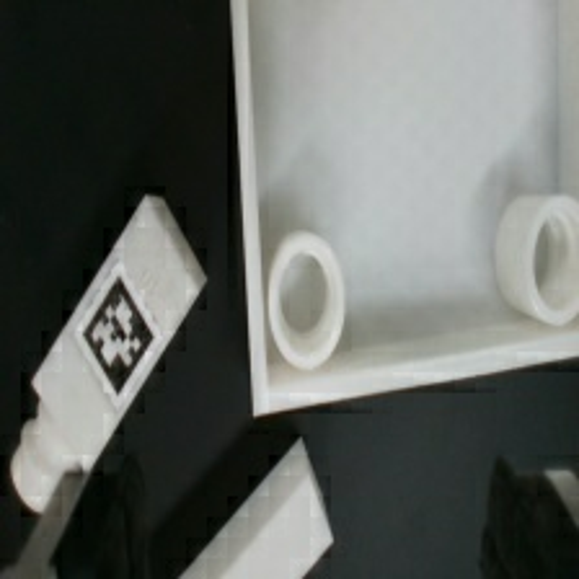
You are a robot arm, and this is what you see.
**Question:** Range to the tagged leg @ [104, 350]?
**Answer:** It's 16.7 centimetres away.

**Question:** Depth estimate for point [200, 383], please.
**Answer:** It's roughly 19.9 centimetres from the lens.

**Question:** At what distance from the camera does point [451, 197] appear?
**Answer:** Looks like 20.4 centimetres.

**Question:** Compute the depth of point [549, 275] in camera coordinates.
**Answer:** 20.1 centimetres, roughly.

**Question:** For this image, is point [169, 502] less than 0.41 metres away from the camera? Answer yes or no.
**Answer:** Yes

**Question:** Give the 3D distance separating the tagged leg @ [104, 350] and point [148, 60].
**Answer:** Roughly 7.6 centimetres.

